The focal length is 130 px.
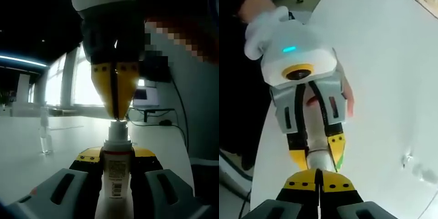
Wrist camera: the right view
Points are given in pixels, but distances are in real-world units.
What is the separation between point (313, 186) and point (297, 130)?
0.083 m

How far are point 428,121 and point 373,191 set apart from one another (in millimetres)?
210

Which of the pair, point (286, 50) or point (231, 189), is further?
point (231, 189)

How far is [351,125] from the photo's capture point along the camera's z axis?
9.15 inches

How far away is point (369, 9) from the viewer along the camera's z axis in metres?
0.231

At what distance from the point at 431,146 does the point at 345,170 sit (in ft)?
0.779

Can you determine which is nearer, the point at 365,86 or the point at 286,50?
the point at 286,50

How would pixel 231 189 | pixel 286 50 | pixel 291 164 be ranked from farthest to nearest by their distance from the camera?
1. pixel 231 189
2. pixel 291 164
3. pixel 286 50

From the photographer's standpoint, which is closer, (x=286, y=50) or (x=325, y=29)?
(x=286, y=50)

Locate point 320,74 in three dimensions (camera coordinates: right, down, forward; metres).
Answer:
(-0.009, -0.038, 0.137)

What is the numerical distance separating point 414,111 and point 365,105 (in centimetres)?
12.4

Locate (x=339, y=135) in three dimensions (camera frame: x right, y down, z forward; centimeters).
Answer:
(1.4, 3.2, 15.3)

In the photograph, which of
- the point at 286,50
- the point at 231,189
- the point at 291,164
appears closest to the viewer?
the point at 286,50

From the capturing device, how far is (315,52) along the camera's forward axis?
3.58 inches

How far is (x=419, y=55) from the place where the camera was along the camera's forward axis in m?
0.239

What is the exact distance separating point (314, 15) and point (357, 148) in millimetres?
290

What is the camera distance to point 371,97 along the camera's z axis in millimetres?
234

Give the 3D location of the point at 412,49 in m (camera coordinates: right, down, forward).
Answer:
(0.206, -0.143, 0.238)

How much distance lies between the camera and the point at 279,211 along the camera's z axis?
47mm

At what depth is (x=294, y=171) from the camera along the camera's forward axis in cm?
22.6

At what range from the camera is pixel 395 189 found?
0.793 feet

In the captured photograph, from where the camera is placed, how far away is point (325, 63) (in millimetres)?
108

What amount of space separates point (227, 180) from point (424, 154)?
1290mm
